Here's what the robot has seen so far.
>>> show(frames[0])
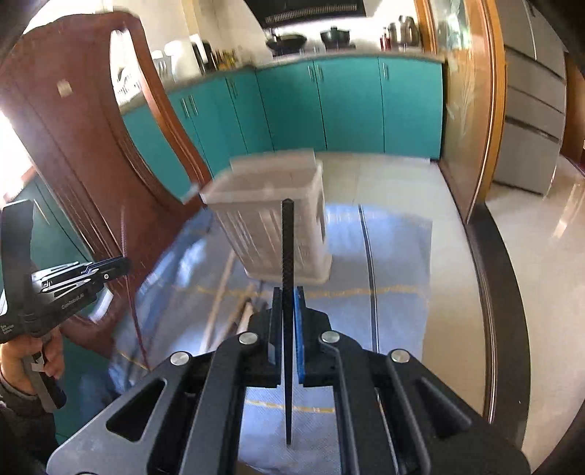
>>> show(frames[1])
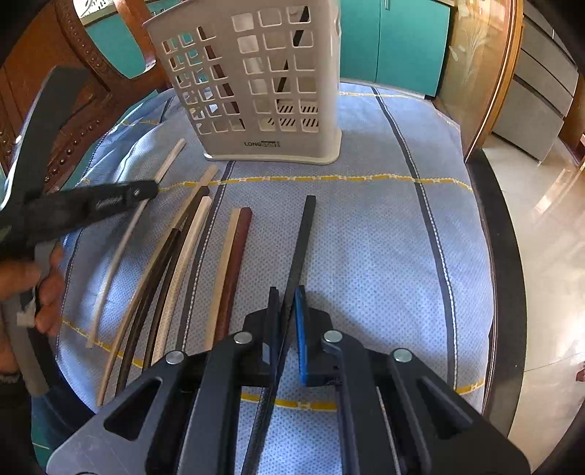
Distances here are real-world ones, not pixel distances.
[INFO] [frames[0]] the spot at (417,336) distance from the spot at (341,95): 58 inches
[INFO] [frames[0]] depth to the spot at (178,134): 15 inches
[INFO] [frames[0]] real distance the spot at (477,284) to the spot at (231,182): 37 inches
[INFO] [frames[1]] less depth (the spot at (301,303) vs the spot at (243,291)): The spot at (301,303)
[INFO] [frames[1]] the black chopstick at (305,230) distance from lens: 6 inches
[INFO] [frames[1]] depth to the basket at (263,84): 5 inches
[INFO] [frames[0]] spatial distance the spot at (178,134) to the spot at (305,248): 13 inches
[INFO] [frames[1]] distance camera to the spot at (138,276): 6 inches
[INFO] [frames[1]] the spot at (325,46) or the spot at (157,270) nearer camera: The spot at (325,46)
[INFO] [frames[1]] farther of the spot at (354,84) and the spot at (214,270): The spot at (354,84)
